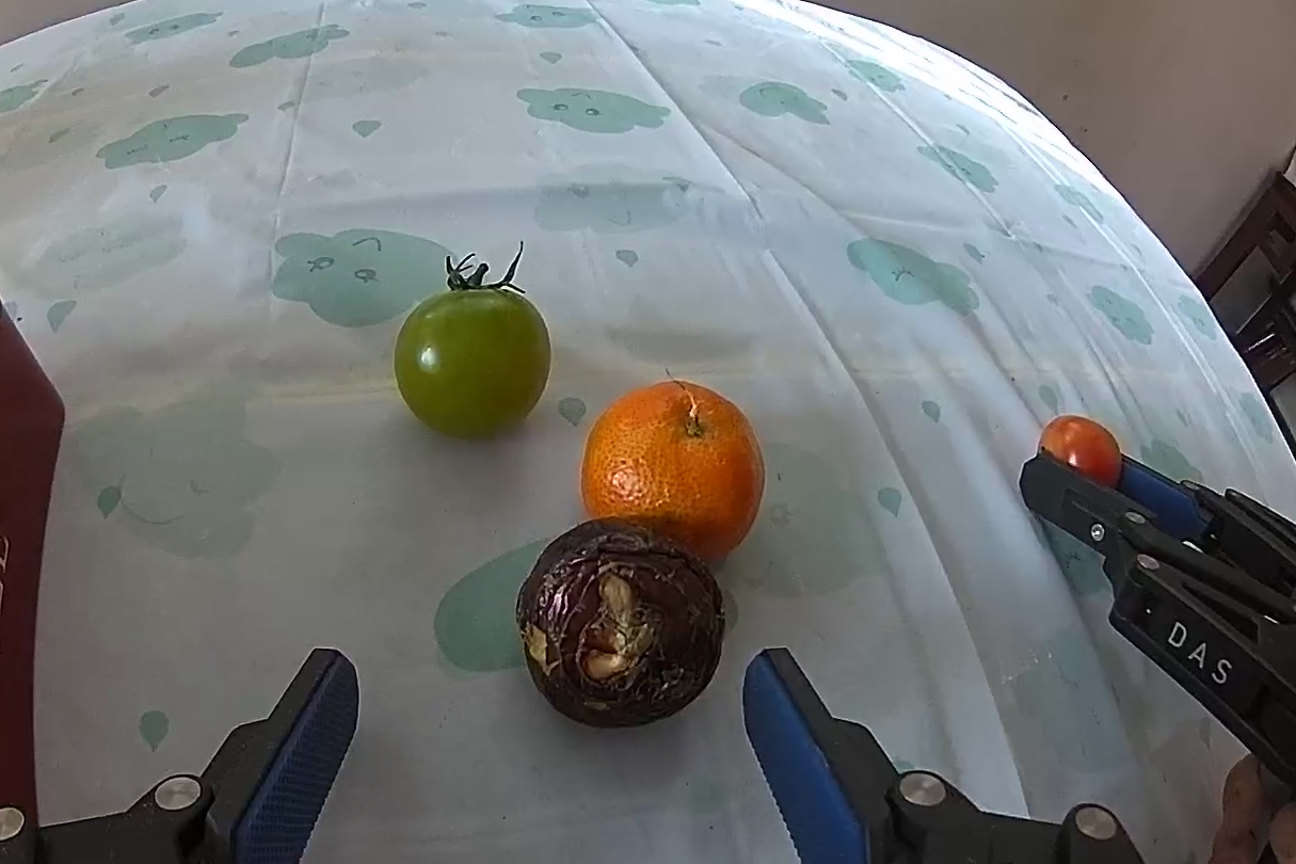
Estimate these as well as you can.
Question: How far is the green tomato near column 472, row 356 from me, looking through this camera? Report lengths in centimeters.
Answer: Approximately 13.8 cm.

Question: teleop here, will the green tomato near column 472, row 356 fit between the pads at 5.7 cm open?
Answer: Yes.

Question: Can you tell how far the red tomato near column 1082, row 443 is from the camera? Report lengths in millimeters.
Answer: Approximately 160 mm.

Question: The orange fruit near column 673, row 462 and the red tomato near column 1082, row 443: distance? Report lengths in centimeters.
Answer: Approximately 14.9 cm.

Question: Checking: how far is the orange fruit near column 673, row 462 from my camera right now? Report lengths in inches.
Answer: Approximately 5.1 in.

